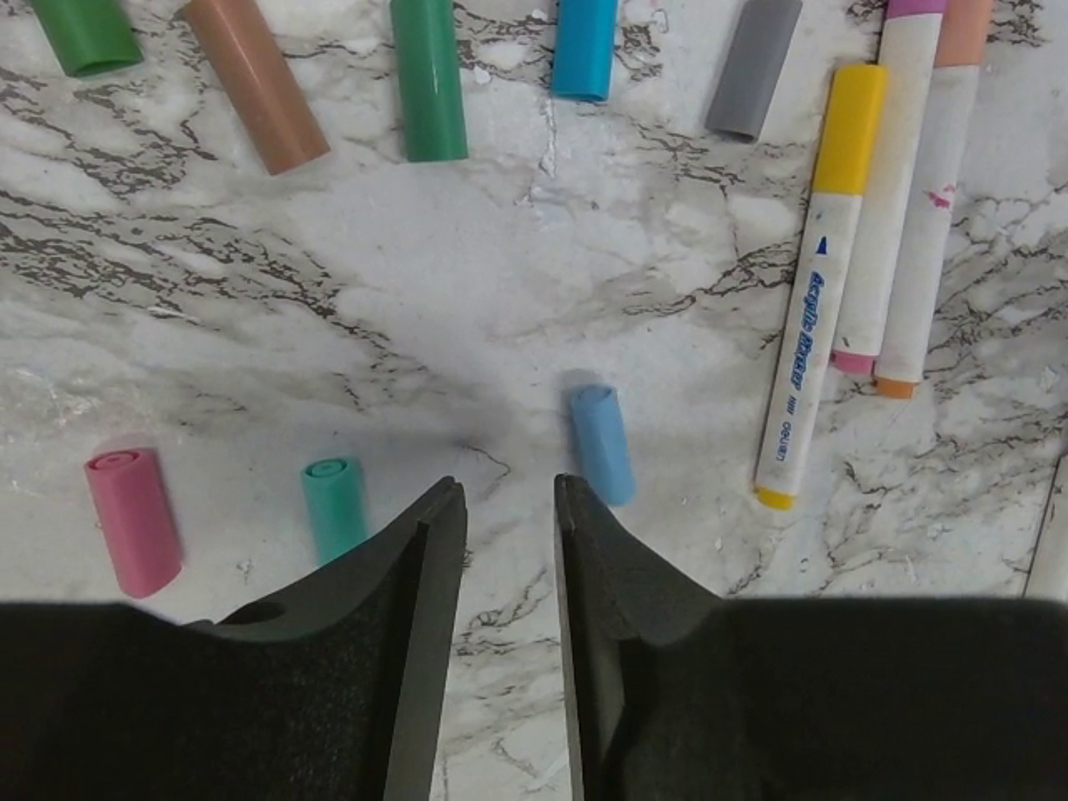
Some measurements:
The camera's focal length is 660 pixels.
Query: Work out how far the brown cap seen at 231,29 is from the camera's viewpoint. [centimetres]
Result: Depth: 11 cm.
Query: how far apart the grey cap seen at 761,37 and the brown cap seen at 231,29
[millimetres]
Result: Best guess: 112 mm.
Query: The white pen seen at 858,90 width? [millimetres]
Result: Something like 13 mm.
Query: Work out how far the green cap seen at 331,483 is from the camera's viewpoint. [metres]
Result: It's roughly 0.15 m from the lens.
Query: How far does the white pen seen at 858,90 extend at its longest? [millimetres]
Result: It comes to about 121 mm.
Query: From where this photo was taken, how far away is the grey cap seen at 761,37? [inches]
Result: I'd say 6 in.
